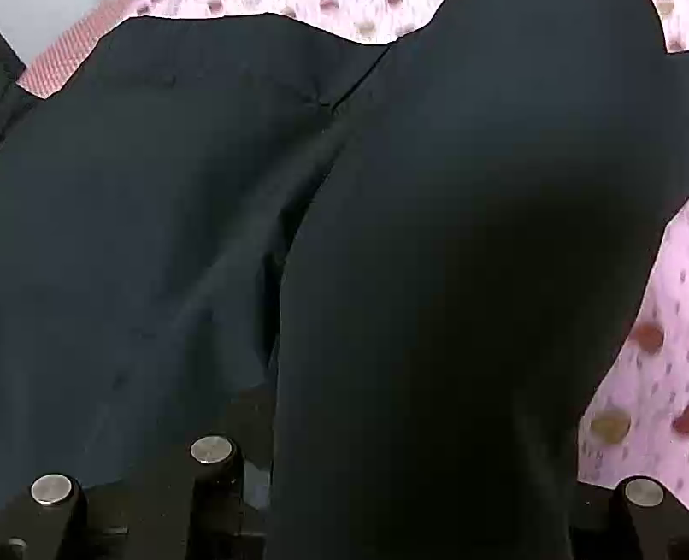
**Question:** Figure out whether point (550, 258) or point (297, 82) is nearer the camera.
**Answer:** Point (550, 258)

**Question:** Tell me which of point (267, 128) and point (456, 271) sits nearer to the lens.
**Answer:** Point (456, 271)

**Question:** Is point (173, 286) or point (429, 403) the nearer one?
**Answer:** Point (429, 403)

**Question:** What's the z-distance of point (142, 525) from the camera?
**Answer:** 65 mm

**Question:** How far does point (429, 403) sit from point (550, 258)?
**Answer:** 39 mm

**Question:** How long would a straight line from point (456, 271) to point (173, 286) be?
**Answer:** 116 mm

